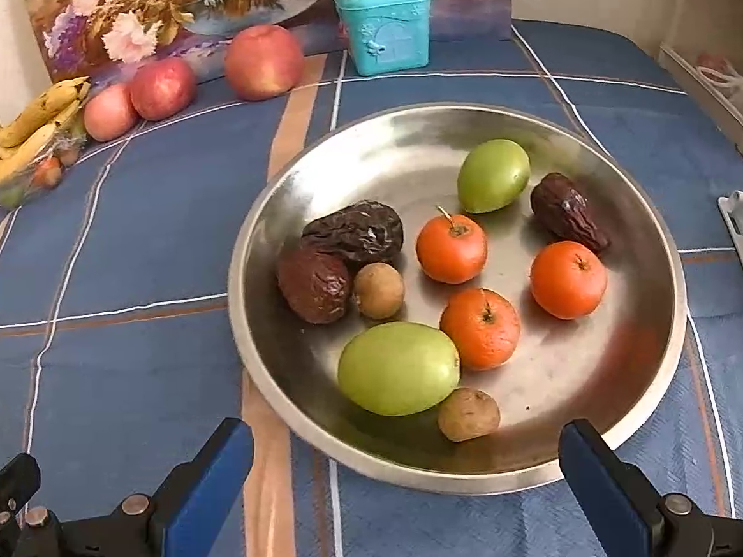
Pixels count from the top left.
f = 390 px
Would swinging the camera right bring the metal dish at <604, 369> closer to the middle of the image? Yes
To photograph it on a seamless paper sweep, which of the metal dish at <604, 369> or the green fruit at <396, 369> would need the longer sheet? The metal dish
